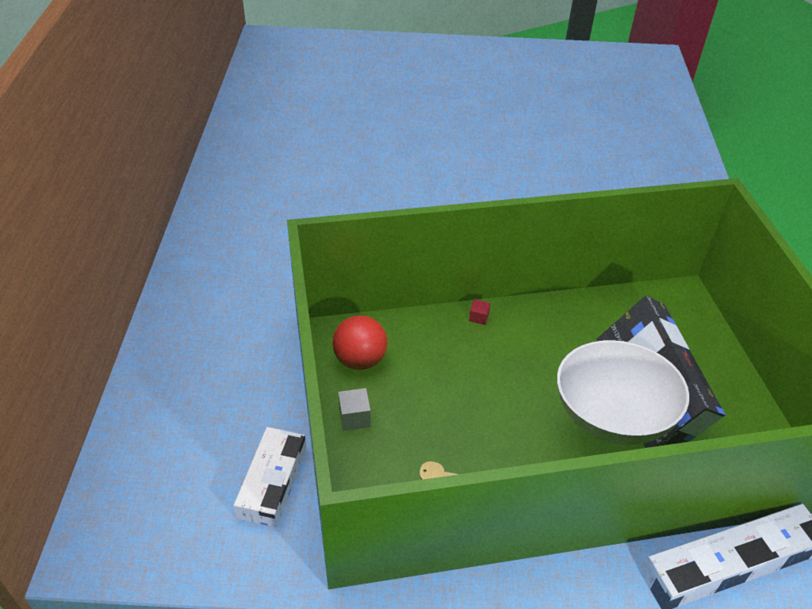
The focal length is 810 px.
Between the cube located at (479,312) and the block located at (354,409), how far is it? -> about 23.7 cm
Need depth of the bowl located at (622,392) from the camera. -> about 97.8 cm
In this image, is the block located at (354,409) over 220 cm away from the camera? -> no
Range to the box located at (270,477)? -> about 90.6 cm
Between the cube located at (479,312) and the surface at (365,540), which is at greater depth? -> the cube located at (479,312)
